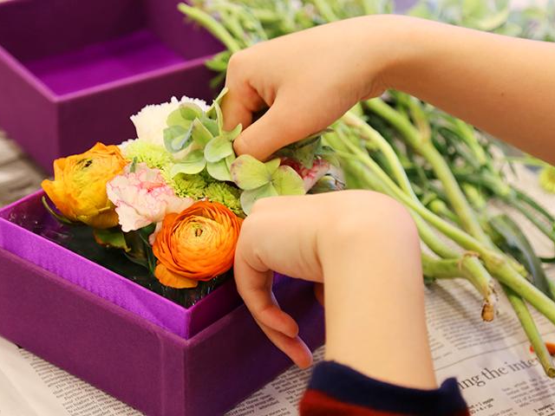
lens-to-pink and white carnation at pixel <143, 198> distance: 854mm
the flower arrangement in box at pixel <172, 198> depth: 863mm
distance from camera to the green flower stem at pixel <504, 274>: 974mm
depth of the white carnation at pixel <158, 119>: 897mm
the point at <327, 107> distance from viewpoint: 859mm
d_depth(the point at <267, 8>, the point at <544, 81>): 372mm
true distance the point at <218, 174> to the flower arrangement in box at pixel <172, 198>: 31mm
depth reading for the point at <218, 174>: 866mm
